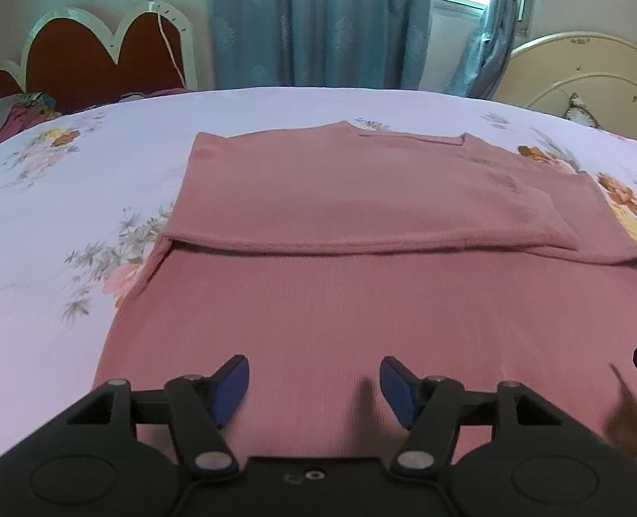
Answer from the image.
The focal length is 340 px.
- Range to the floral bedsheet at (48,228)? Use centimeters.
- ~28.1 centimeters
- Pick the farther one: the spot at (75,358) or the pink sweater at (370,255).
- the pink sweater at (370,255)
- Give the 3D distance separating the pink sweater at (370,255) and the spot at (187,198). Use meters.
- ~0.173 meters
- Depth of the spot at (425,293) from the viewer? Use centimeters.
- ~22.6 centimeters
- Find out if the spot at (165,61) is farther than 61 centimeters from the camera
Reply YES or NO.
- YES
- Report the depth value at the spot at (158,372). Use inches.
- ~6.9 inches
